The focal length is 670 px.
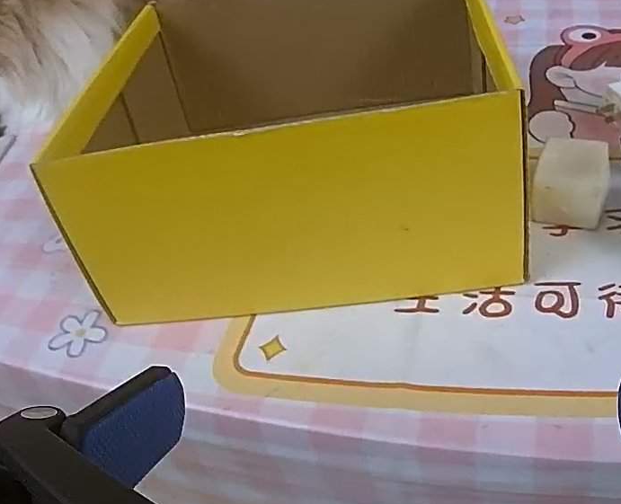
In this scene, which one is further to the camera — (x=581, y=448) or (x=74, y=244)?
(x=74, y=244)

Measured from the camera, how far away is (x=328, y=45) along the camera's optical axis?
0.49m

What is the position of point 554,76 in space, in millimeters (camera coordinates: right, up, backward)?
(195, 141, -501)

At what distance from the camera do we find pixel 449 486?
0.973 feet

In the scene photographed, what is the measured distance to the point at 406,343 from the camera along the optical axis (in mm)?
336

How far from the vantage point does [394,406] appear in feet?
1.01

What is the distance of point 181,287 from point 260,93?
21.0 centimetres

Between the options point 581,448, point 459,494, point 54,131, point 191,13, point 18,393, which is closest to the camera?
point 581,448

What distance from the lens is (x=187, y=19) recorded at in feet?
1.57

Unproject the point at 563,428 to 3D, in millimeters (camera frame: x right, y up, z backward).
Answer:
(110, -81, -277)

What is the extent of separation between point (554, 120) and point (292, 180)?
0.24 m

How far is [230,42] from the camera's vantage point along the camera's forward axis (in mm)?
488

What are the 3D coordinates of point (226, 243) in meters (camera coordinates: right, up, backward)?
(-0.043, 0.004, -0.342)

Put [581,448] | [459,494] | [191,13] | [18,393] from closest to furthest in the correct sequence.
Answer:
[581,448] < [459,494] < [18,393] < [191,13]

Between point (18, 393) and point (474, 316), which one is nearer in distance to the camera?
point (474, 316)

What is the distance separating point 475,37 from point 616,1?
0.31 meters

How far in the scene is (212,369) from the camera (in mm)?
350

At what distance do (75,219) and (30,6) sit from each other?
0.32 m

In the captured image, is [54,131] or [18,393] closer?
[54,131]

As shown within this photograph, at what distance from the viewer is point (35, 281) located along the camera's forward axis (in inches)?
17.33

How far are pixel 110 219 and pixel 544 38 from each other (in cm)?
41.9

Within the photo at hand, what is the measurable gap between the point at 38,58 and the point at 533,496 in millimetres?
535

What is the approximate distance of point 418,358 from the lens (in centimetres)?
32.6
